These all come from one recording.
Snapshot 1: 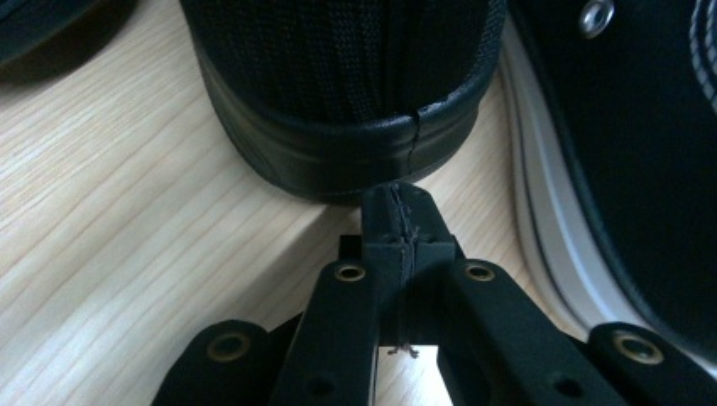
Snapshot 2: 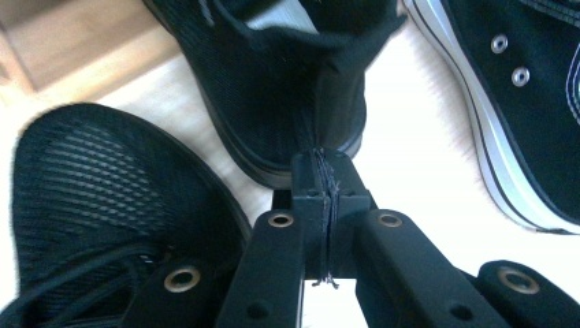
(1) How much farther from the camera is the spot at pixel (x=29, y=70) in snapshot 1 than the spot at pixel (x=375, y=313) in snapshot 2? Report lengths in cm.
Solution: 6 cm
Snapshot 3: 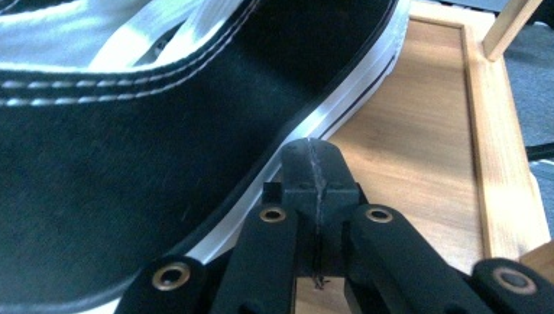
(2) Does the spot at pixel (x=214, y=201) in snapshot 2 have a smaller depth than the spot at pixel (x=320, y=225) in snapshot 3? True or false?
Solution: false
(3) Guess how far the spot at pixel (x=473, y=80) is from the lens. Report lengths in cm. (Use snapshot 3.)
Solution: 16 cm
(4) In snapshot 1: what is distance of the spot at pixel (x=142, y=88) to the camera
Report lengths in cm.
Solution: 13 cm
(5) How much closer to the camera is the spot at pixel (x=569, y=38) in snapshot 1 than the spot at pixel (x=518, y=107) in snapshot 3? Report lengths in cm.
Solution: 124 cm
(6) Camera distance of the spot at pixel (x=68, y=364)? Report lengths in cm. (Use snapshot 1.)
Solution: 10 cm
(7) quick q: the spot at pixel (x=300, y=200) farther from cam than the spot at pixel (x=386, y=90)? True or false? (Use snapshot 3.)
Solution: false
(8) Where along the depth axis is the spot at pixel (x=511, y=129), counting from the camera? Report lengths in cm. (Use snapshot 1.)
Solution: 13 cm
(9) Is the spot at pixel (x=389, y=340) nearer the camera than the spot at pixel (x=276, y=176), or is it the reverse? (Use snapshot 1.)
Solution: the spot at pixel (x=389, y=340)
